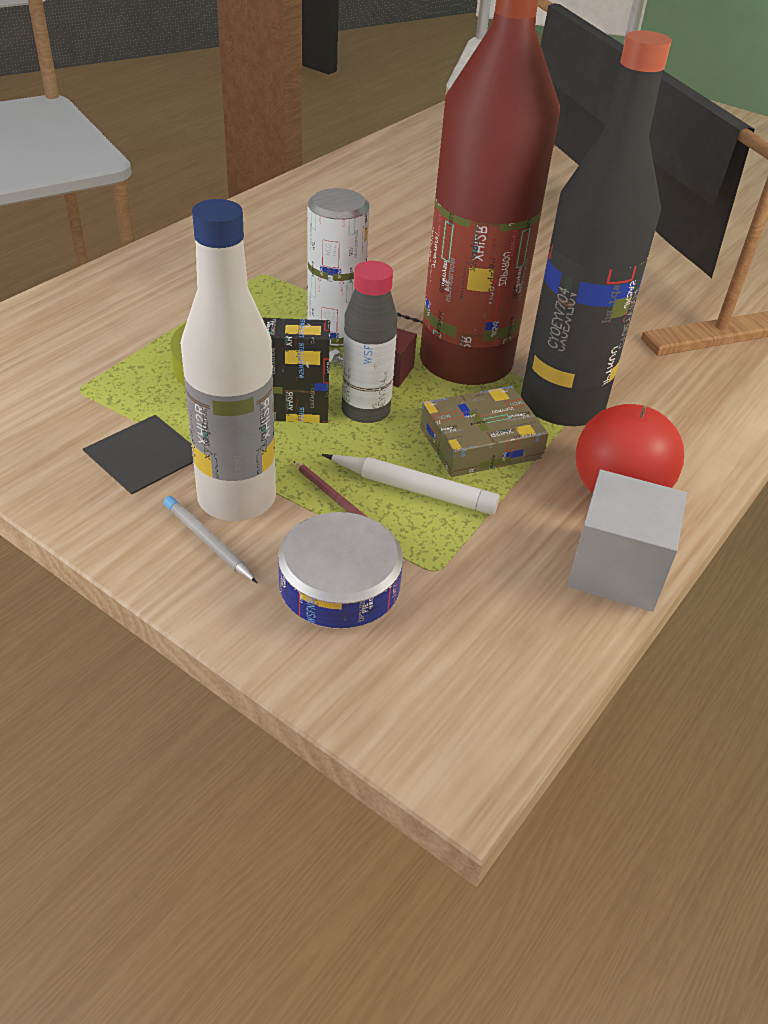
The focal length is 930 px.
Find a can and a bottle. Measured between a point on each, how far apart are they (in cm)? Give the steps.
Can: at (334, 254), depth ≈ 80.2 cm
Bottle: at (228, 373), depth ≈ 60.6 cm
Gap across the image ≈ 14.4 cm
Depth gap = 80.2 − 60.6 = 19.6 cm
Distance = √(gap across the image² + depth gap²) = √(14.4² + 19.6²) = 24.3 cm
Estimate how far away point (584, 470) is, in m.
0.711
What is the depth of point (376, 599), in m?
0.616
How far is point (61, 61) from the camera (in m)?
3.375
